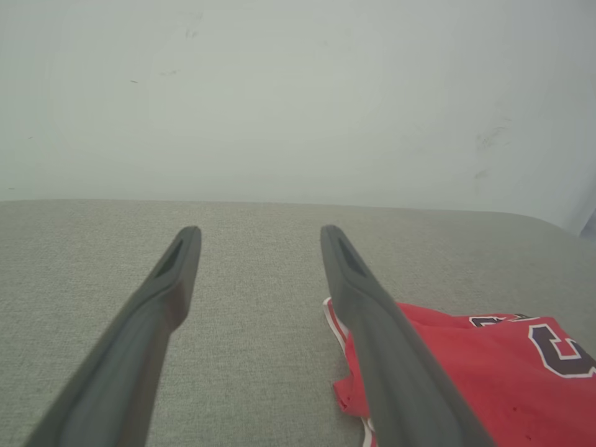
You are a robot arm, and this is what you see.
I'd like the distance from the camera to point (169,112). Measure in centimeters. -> 58
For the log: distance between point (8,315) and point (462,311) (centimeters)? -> 43
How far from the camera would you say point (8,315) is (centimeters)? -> 23
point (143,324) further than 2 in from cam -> Yes
